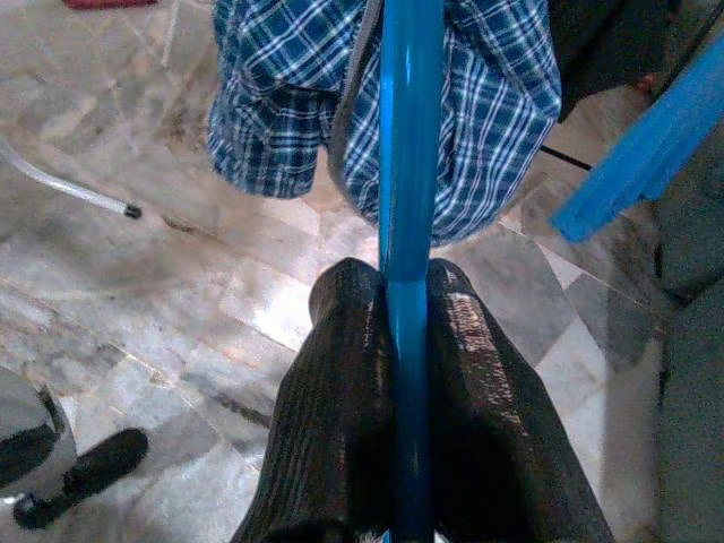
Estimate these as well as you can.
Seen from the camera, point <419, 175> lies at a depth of seven centimetres.
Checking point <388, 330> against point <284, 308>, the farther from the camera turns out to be point <284, 308>.
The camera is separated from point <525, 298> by one hundred three centimetres.
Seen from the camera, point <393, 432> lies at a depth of six centimetres.
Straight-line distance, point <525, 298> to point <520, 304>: two centimetres.
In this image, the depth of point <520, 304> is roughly one hundred two centimetres.
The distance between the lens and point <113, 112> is one hundred nine centimetres.
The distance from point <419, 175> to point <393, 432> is four centimetres.
